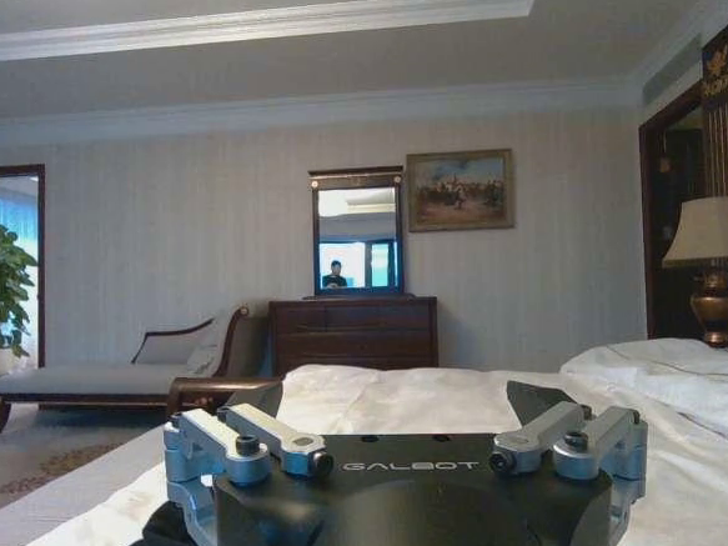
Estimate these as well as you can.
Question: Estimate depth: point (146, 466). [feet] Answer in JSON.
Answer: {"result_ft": 4.3}

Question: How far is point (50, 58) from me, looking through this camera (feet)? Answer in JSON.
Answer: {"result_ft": 10.2}

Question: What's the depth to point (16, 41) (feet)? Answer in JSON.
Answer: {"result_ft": 10.1}

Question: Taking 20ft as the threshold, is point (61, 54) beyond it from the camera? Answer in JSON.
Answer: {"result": false}

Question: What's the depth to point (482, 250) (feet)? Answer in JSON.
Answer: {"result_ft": 12.2}

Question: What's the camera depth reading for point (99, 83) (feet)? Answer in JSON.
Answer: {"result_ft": 11.5}

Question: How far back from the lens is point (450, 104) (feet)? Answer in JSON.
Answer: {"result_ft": 12.4}

